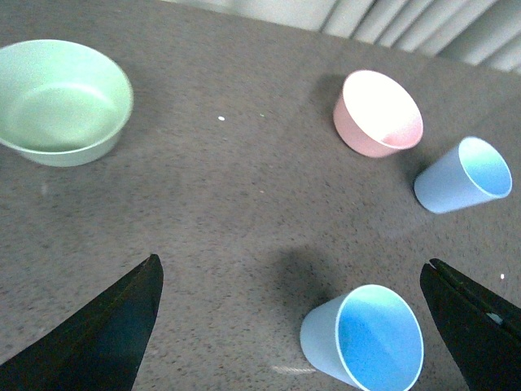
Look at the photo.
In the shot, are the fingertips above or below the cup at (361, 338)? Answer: above
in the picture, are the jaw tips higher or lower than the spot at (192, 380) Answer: higher
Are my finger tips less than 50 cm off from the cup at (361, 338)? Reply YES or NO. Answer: YES
